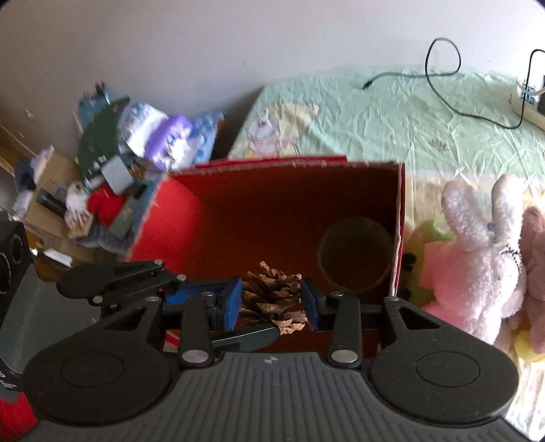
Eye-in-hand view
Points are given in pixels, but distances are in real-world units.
Measured point to point, the spot at (x=57, y=173) and the spot at (x=357, y=58) are 122 centimeters apart.
For the spot at (x=357, y=58) versus the spot at (x=272, y=259), the deeper object is the spot at (x=357, y=58).
Measured in 3D, the distance from the spot at (x=143, y=212) to the spot at (x=444, y=356) is 56 centimeters.
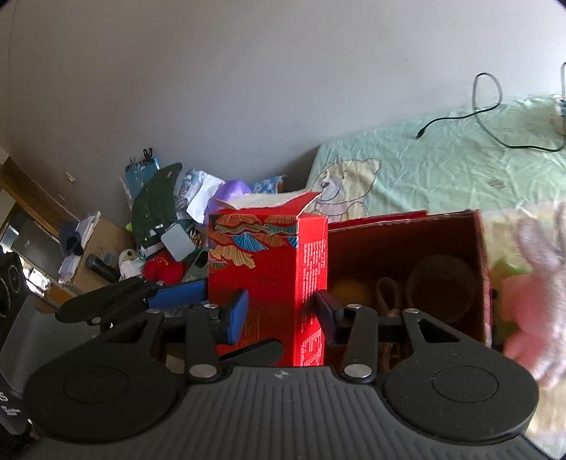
Measured point to point, the spot at (x=417, y=125) and the spot at (x=460, y=271) are 39 centimeters apart.
For the spot at (x=460, y=271) versus the spot at (x=238, y=51), the deeper object is the spot at (x=238, y=51).
Measured in 3D, the distance from the spot at (x=238, y=51) to the spot at (x=322, y=57) is 19 centimeters.
